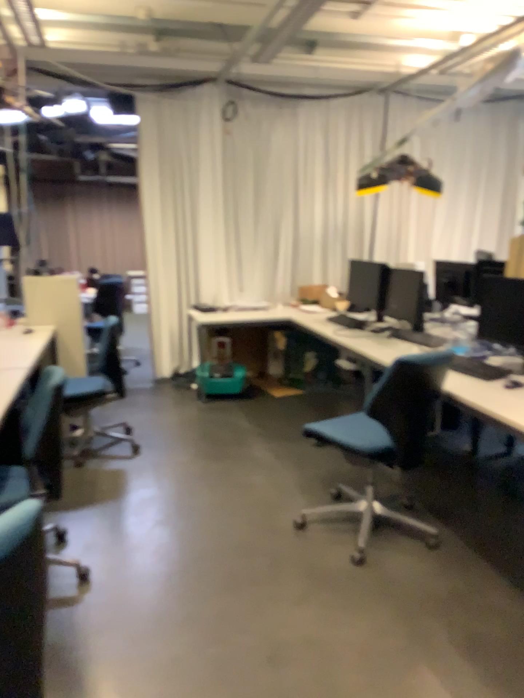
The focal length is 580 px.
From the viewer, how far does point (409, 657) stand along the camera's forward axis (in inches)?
79.2

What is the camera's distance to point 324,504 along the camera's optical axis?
3127 millimetres

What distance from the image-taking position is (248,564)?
8.41 ft

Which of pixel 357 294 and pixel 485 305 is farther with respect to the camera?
pixel 357 294

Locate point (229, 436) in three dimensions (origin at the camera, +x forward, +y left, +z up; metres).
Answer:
(4.18, 0.24, -0.65)

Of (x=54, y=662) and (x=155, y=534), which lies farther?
(x=155, y=534)

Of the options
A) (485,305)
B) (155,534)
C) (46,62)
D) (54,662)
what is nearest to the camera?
(54,662)

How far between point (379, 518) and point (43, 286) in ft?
10.6

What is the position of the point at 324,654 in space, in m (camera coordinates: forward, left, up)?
(2.02, -0.22, -1.08)

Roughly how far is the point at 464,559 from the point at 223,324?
9.52 ft

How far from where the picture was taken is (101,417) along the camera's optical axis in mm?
4375

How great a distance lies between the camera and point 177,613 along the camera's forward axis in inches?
88.3

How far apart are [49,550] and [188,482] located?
942 millimetres

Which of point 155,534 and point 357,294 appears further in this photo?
point 357,294

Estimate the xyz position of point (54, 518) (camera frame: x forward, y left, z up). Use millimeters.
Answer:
(2938, 1061, -872)

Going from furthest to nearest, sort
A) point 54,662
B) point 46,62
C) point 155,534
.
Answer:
1. point 46,62
2. point 155,534
3. point 54,662

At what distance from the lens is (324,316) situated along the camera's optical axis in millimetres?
4746

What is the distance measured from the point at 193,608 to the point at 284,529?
72 centimetres

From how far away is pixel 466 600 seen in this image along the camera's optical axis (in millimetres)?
2326

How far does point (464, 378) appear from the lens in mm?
2727

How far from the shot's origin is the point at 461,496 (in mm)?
3195

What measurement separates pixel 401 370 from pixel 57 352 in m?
3.18

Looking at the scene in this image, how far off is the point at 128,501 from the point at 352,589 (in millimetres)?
1350
